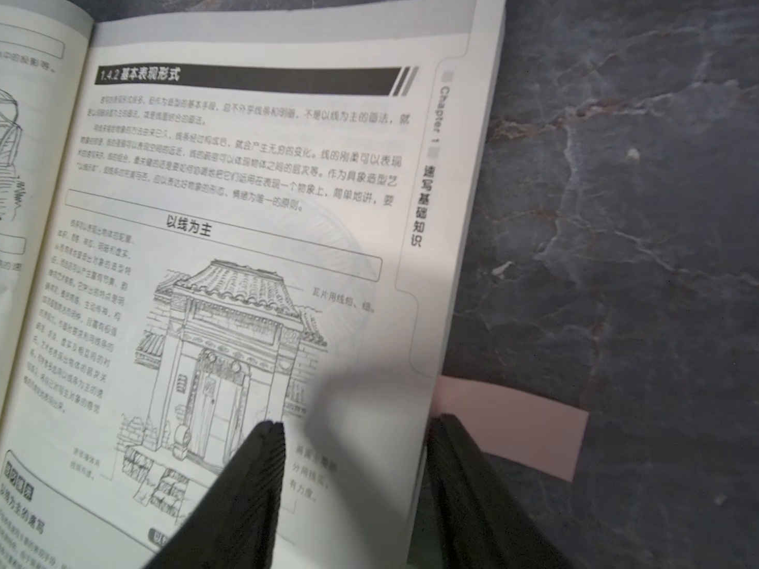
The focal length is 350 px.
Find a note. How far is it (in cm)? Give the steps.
Pixel: (519, 426)
Edge pixels: (496, 455), (518, 390)
Span in pixels = √((518 - 496)² + (455 - 390)²) = 69 px
Physical span ≈ 1.9 cm
Distance from the camera = focal length × physical span / span in pixels = 350 × 1.9 / 69 = 9.6 cm
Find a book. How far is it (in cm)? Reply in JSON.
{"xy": [244, 192], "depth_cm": 12.4}
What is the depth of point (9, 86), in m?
0.146
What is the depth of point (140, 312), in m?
0.133
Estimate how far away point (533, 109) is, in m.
0.110
